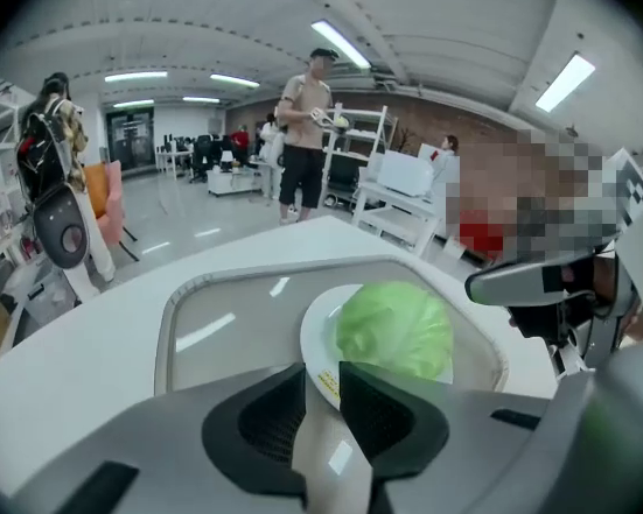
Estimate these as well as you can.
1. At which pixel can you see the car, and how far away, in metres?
Car not visible
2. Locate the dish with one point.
(314,338)
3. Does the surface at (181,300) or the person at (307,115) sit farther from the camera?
The person at (307,115)
